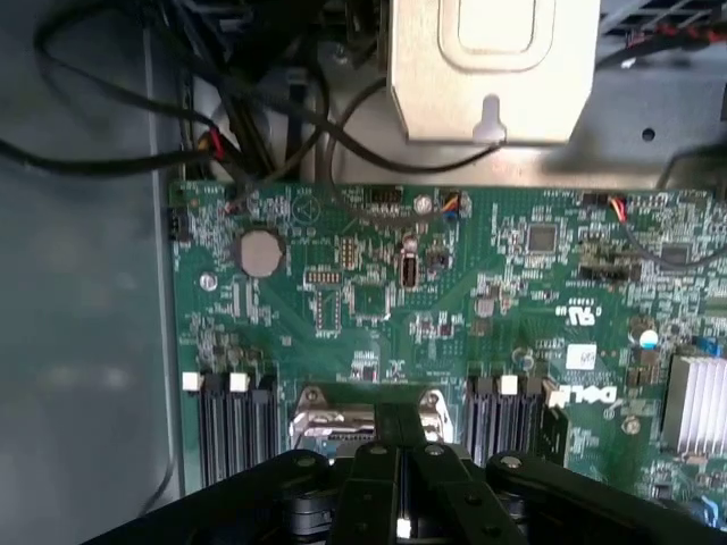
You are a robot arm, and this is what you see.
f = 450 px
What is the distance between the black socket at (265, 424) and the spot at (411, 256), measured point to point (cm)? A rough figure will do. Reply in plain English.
The Euclidean distance from the black socket at (265, 424) to the spot at (411, 256) measures 10 cm.
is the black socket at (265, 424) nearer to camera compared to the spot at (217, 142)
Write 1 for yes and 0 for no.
0
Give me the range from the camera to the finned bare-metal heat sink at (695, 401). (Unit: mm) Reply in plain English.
In camera coordinates, the finned bare-metal heat sink at (695, 401) has a depth of 192 mm.
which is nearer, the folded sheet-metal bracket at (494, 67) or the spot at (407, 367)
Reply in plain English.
Of the folded sheet-metal bracket at (494, 67) and the spot at (407, 367), the lower depth value goes to the folded sheet-metal bracket at (494, 67).
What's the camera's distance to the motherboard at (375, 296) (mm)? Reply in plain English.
The motherboard at (375, 296) sits 200 mm from the camera.
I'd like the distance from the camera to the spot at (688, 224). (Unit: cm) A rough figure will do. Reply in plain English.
Seen from the camera, the spot at (688, 224) lies at a depth of 19 cm.
